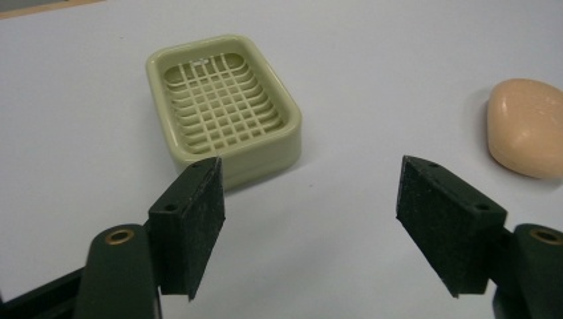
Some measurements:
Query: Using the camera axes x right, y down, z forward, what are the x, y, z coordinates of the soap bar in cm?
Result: (17.1, -3.3, 20.0)
